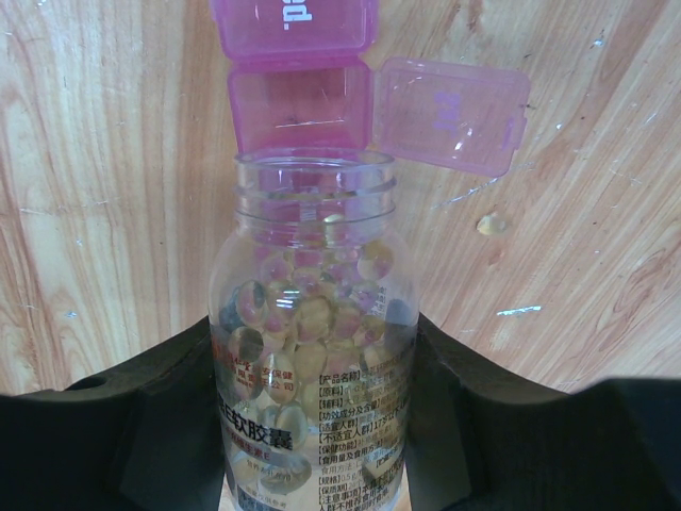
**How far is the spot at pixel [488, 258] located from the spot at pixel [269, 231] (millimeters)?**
Around 143 mm.

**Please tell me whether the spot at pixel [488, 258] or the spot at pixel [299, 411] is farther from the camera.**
The spot at pixel [488, 258].

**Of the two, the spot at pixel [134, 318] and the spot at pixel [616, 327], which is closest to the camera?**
The spot at pixel [134, 318].

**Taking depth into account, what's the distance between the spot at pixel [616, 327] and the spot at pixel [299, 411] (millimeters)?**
Around 246 mm.

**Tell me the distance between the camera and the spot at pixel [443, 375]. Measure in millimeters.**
Around 80 mm.

